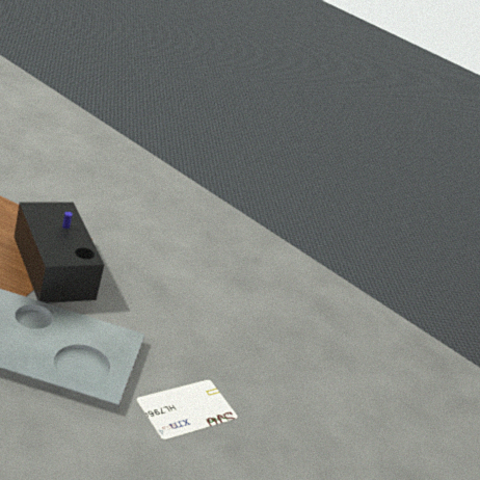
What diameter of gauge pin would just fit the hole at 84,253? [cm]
2.1 centimeters

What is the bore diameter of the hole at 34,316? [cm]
3.8 centimeters

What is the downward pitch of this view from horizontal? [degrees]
31 deg

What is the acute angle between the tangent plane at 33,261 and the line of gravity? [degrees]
0 deg

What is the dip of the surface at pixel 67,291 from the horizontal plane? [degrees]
90 deg

